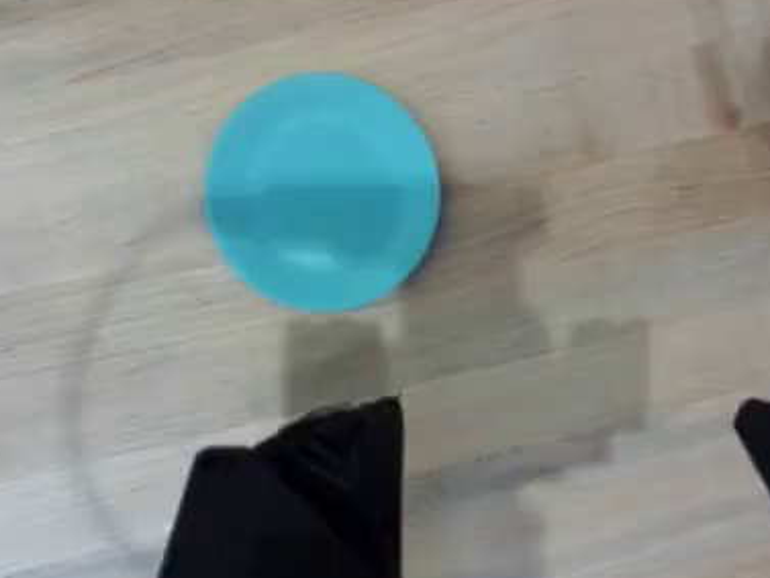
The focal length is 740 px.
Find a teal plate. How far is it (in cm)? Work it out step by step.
Pixel: (321, 188)
Edges: (321, 74), (321, 311)
Size in the image = 311 − 74 = 237 px
Physical size ≈ 11.5 cm
Distance = focal length × physical size / size in the image = 740 × 11.5 / 237 = 35.9 cm
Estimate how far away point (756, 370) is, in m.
0.404
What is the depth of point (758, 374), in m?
0.405
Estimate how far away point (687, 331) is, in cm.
39.9
